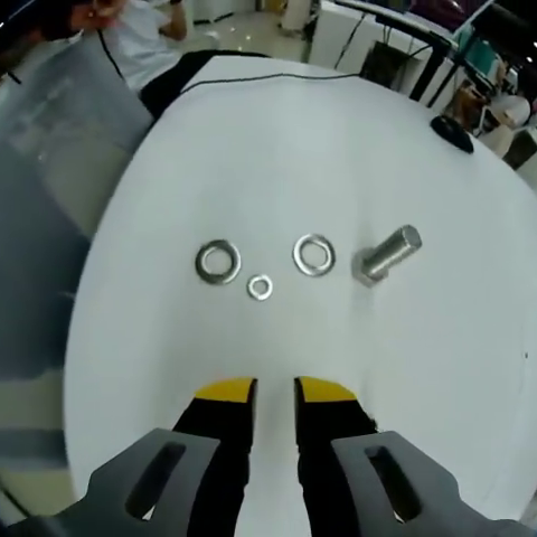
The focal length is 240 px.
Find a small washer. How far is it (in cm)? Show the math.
Location: (314, 239)
Edges: (293, 255), (335, 255)
Size in the image = 335 - 293 = 42 px
Actual size ≈ 3.5 cm
Distance = focal length · actual size / size in the image = 240 · 3.5 / 42 = 20.0 cm
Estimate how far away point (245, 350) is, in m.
0.16
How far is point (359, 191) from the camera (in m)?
0.21
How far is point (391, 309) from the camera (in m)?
0.18
